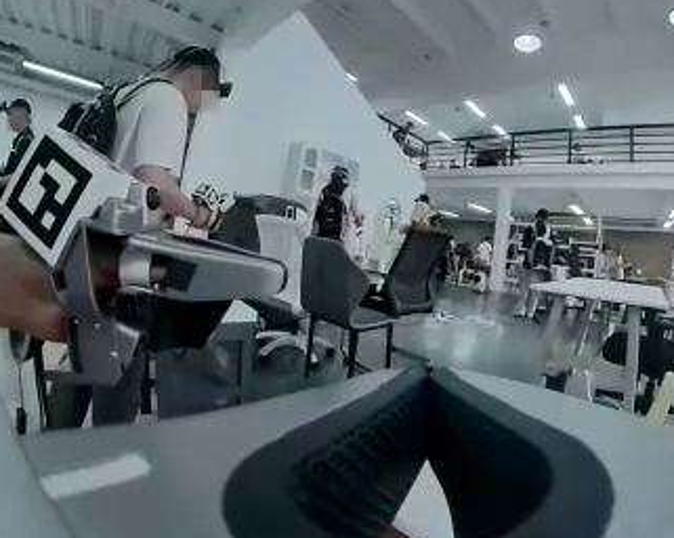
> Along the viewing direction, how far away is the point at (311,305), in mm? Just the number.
1676
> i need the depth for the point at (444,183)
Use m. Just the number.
6.632
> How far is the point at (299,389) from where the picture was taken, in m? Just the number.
1.726
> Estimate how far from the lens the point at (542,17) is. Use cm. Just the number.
400.3
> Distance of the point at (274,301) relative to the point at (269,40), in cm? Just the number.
288.1
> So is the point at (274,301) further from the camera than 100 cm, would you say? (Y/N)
Y.
